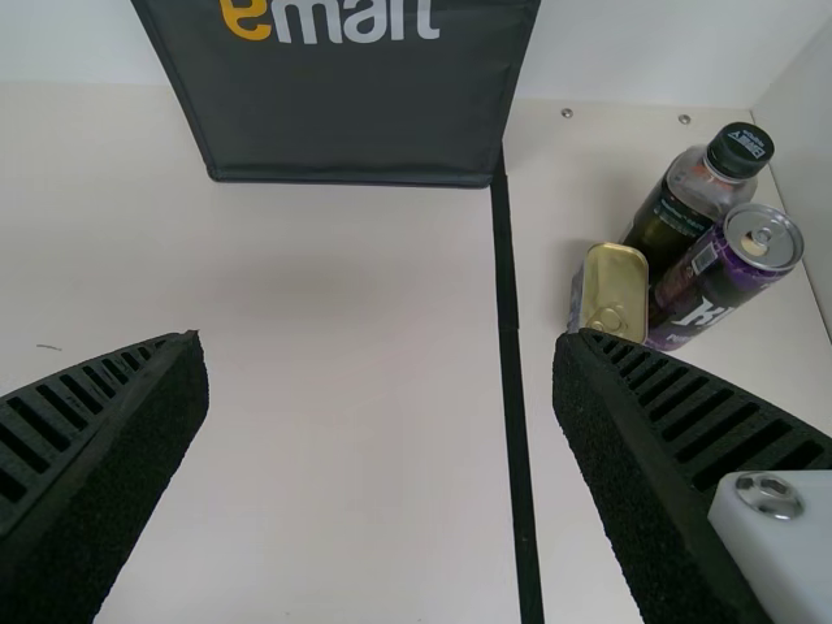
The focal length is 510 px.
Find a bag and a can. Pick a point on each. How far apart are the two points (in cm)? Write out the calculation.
Bag: pixel (368, 91), depth: about 41.3 cm
Can: pixel (749, 250), depth: about 34.2 cm
Difference in the image plane: about 29.8 cm
Depth difference = 41.3 - 34.2 = 7.1 cm
Straight-line distance = sqrt(difference in the image plane^2 + depth difference^2) = sqrt(29.8^2 + 7.1^2) = 30.6 cm
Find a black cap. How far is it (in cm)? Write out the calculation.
Position in the image: (741, 150)
Opposite edges: (722, 172), (759, 129)
Apparent size = sqrt((759 - 722)^2 + (172 - 129)^2) = 57 px
Actual size: about 4.0 cm
Distance = focal length * actual size / apparent size = 510 * 4.0 / 57 = 35.8 cm
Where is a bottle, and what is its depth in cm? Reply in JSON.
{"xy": [709, 178], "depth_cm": 38.2}
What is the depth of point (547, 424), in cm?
43.6
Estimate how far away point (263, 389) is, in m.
0.437
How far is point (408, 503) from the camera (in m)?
0.403
